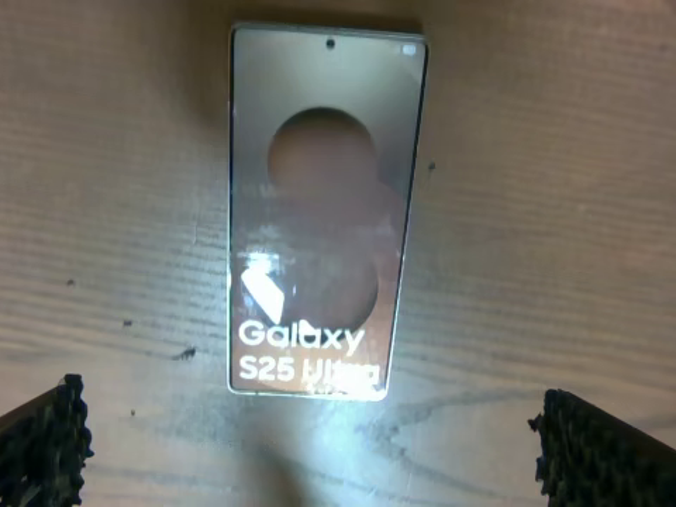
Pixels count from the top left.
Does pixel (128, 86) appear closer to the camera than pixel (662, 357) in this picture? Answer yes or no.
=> yes
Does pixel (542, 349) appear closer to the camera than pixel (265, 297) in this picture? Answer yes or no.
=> no
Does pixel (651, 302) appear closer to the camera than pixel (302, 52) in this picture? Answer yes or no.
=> no
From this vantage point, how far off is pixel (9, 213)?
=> Roughly 0.191m from the viewpoint.
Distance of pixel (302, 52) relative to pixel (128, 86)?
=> 0.071m
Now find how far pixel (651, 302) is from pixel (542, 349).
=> They're about 0.058m apart.
